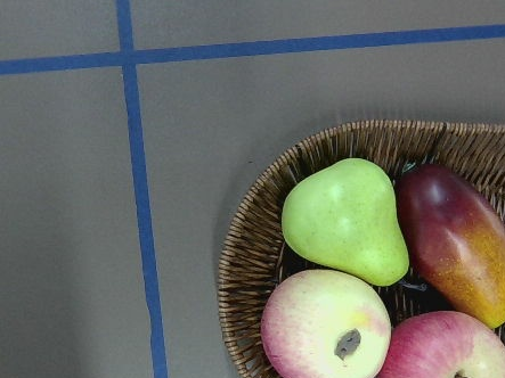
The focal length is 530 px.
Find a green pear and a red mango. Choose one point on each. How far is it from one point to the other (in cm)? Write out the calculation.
Green pear: pixel (340, 213), depth ≈ 32.1 cm
Red mango: pixel (463, 249), depth ≈ 33.9 cm
Gap across the image ≈ 8.6 cm
Depth gap = 33.9 − 32.1 = 1.8 cm
Total distance = √(gap across the image² + depth gap²) = √(8.6² + 1.8²) = 8.8 cm
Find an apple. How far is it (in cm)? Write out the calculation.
Position in the image: (324, 326)
Edges: (261, 331), (390, 331)
Size in pixels = 390 − 261 = 129 px
Physical size ≈ 8.0 cm
Distance = focal length × physical size / size in pixels = 530 × 8.0 / 129 = 32.9 cm
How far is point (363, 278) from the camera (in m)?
0.34
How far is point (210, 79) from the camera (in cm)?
39.0
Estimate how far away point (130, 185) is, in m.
0.39
